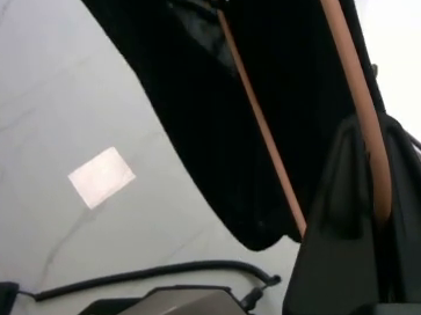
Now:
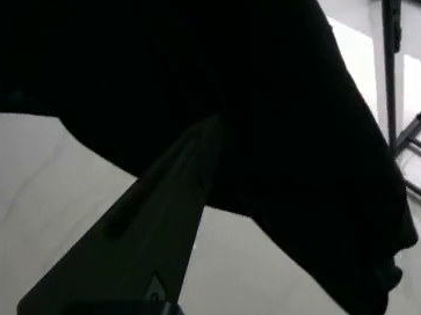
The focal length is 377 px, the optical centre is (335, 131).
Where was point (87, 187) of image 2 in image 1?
[23, 95]
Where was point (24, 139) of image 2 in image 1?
out of view
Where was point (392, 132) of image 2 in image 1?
hidden
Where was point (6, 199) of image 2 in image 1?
out of view
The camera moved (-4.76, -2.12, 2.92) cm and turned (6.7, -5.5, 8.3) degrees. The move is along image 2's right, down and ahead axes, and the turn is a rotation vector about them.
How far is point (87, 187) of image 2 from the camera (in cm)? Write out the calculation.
Same point in image 1: (23, 95)
Lens distortion: too large to triangulate
Estimated depth ≈ 121.6 cm
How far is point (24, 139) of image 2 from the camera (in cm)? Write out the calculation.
Same point in image 1: out of view, so can't triangulate
Estimated depth ≈ 136.0 cm
